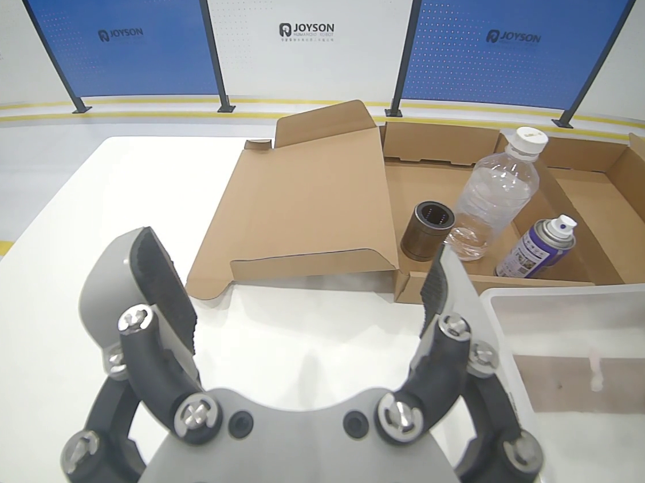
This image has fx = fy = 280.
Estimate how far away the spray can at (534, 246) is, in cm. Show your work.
True size ~ 4.5 cm
Endpoints: (523, 235), (553, 265)
Size in pixels = sqrt((553 - 523)**2 + (265 - 235)**2) = 42 px
Distance = focal length * true size / size in pixels = 280 * 4.5 / 42 = 30.0 cm
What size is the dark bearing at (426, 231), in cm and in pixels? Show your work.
True size ~ 8.4 cm
Endpoints: (415, 260), (439, 202)
Size in pixels = sqrt((439 - 415)**2 + (260 - 202)**2) = 63 px
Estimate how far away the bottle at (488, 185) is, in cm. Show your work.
True size ~ 6.8 cm
Endpoints: (472, 171), (520, 211)
Size in pixels = sqrt((520 - 472)**2 + (211 - 171)**2) = 62 px
Distance = focal length * true size / size in pixels = 280 * 6.8 / 62 = 30.7 cm
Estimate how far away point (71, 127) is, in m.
2.383
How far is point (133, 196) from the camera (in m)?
0.487
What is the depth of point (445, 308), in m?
0.089
